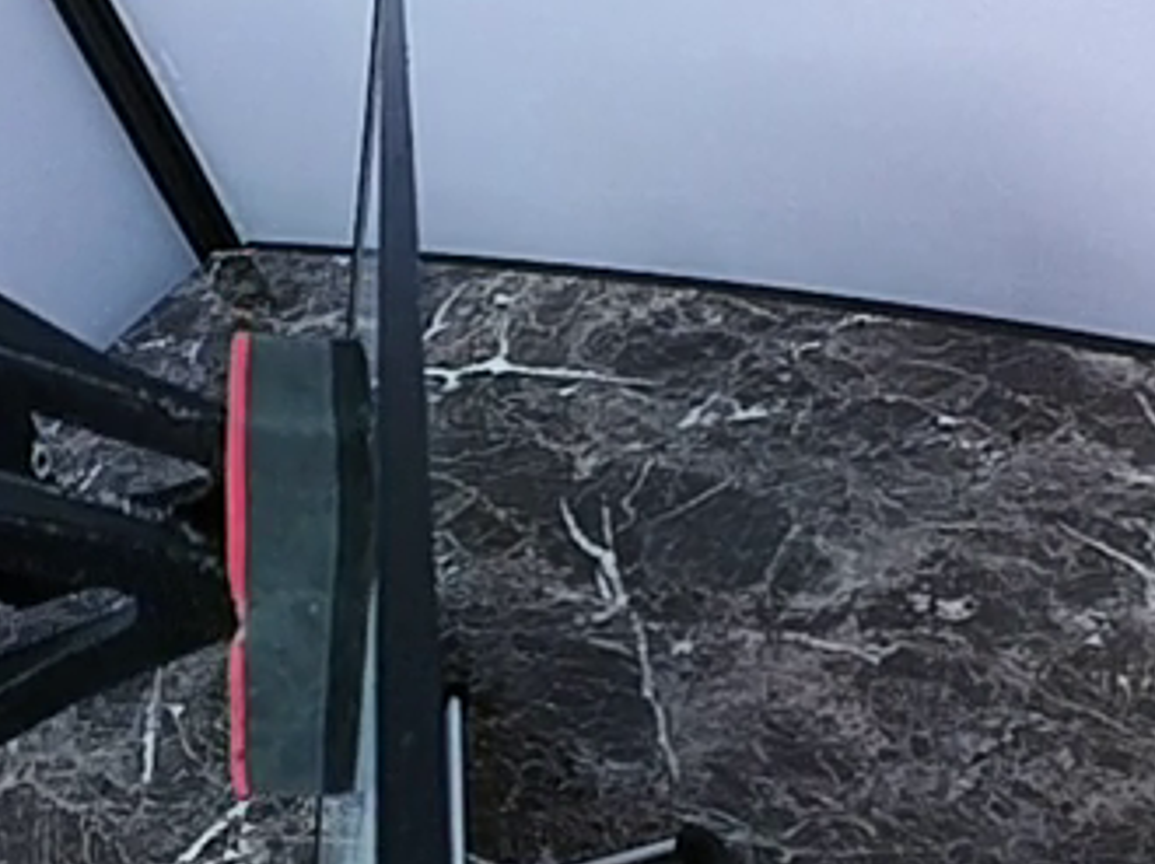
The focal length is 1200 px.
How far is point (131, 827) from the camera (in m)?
0.512
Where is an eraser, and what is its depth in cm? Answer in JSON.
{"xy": [288, 561], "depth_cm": 15.8}
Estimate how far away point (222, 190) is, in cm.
94.4
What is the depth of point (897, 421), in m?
0.508
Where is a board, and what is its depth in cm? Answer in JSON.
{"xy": [383, 571], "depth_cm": 11.8}
